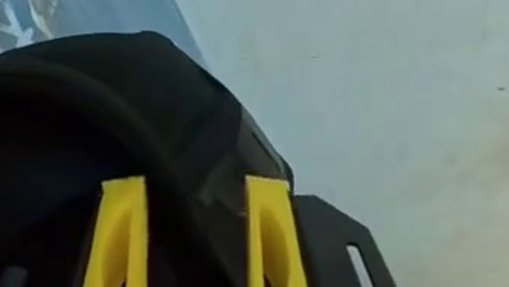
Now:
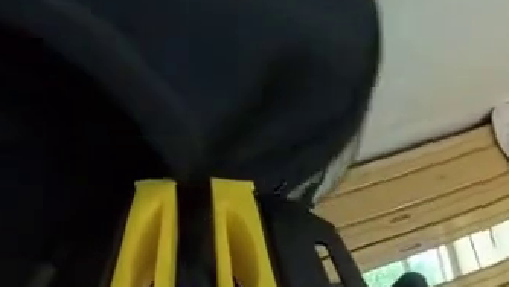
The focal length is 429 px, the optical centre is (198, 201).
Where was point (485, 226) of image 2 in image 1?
out of view
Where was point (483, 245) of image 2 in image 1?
out of view
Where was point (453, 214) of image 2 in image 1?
out of view
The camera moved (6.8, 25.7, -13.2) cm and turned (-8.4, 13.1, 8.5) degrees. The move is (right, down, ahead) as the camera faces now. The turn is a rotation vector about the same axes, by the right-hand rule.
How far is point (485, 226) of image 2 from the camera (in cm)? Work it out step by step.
In image 1: out of view, so can't triangulate
Depth ≈ 205.1 cm
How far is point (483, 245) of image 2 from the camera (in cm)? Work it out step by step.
In image 1: out of view, so can't triangulate
Depth ≈ 205.1 cm
